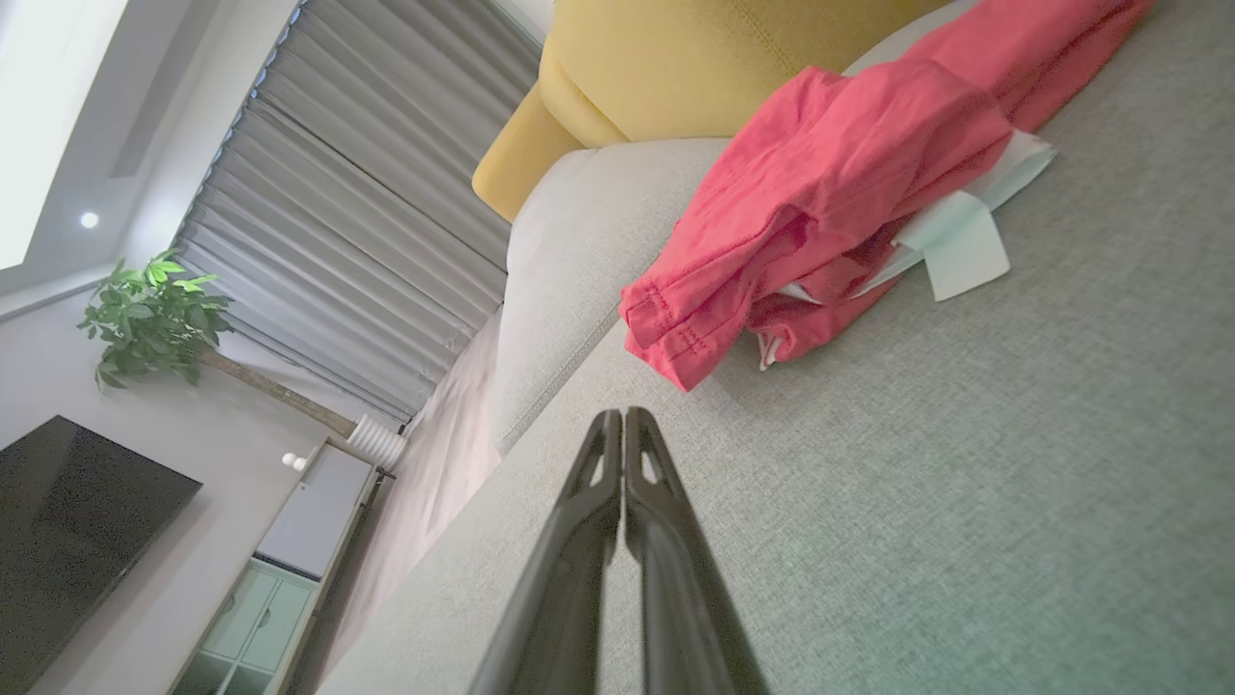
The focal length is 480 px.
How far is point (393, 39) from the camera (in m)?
2.92
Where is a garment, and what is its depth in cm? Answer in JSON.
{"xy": [830, 192], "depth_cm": 15.9}
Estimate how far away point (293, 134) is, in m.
3.03
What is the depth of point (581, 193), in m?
1.11
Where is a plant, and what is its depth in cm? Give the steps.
Position in the image: (155, 319)
Edges: (115, 386), (185, 271)
Size in pixels = √((185 − 115)² + (386 − 271)²) = 135 px
True size ≈ 77.7 cm
Distance = focal length × true size ÷ size in pixels = 480 × 77.7 ÷ 135 = 276.3 cm
